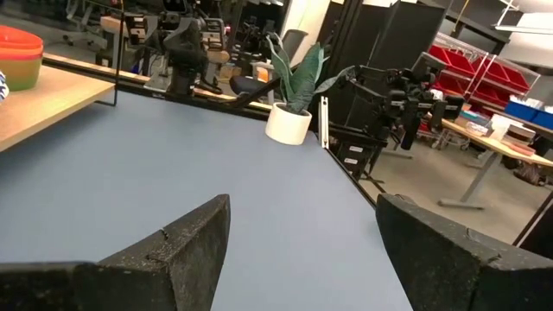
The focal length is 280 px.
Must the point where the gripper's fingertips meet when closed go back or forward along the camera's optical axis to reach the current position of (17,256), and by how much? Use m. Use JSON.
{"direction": "forward", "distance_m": 0.125}

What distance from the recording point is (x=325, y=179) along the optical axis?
0.555 m

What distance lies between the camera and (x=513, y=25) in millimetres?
3484

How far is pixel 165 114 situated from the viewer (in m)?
0.611

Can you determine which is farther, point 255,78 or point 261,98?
point 255,78

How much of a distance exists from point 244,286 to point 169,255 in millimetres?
248

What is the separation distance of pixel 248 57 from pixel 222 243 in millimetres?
2262

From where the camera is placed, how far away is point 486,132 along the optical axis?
6.970 feet

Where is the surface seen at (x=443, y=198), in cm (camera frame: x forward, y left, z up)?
(230.3, -136.3, -33.1)

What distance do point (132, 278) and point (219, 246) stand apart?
4.5 cm

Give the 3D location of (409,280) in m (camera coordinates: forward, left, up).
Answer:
(0.085, -0.040, -0.037)

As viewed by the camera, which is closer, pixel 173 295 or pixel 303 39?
pixel 173 295

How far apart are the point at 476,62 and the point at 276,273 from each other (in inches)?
148.30

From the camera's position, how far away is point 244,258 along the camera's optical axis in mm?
314

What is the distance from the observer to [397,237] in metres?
0.091

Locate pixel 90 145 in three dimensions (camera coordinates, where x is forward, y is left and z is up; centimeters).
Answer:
(41.4, 28.2, 1.9)

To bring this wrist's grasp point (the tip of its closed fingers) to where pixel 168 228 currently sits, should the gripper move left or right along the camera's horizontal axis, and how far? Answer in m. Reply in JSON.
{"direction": "left", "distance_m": 0.040}

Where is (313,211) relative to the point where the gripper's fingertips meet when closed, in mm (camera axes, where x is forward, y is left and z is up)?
(329, -43, -64)

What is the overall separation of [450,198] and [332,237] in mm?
2401

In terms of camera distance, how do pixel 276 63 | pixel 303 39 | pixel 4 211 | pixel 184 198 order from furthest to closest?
1. pixel 303 39
2. pixel 276 63
3. pixel 184 198
4. pixel 4 211

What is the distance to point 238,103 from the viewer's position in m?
0.730

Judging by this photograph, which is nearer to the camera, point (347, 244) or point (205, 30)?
point (347, 244)

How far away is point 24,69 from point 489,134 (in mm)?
2625

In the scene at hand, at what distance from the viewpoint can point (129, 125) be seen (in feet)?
1.675

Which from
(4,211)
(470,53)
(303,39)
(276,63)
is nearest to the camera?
(4,211)

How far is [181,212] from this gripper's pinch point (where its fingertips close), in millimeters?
276

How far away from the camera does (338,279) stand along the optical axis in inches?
13.06
